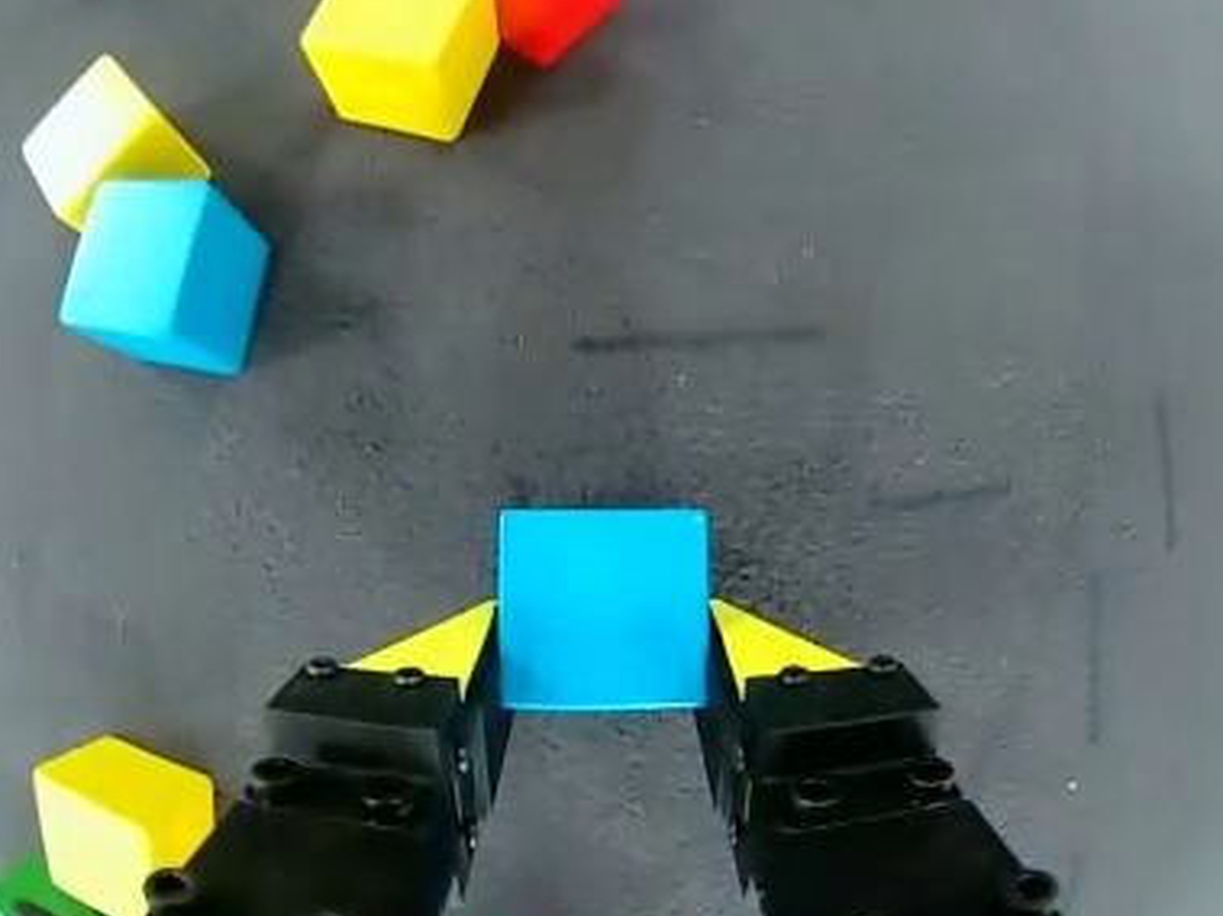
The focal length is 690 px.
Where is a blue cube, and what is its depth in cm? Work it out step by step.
Position in the image: (601, 598)
Endpoints: (498, 611), (711, 611)
Size in pixels = 711 − 498 = 213 px
True size ≈ 3.0 cm
Depth = focal length × true size / size in pixels = 690 × 3.0 / 213 = 9.7 cm
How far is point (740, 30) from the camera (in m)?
0.15
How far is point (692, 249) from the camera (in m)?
0.14
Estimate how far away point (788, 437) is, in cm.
13.1
